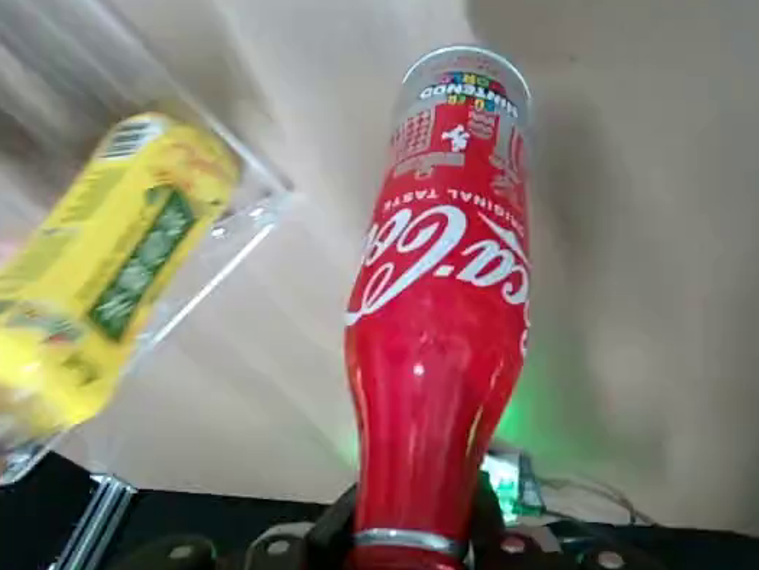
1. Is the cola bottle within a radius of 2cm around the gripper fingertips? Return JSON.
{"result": false}
